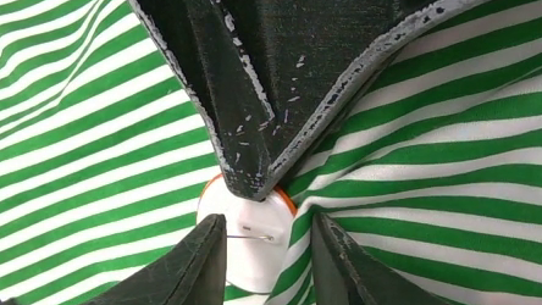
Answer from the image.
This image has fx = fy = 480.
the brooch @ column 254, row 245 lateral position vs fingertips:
Left 0.5 cm
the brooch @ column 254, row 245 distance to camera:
15.3 cm
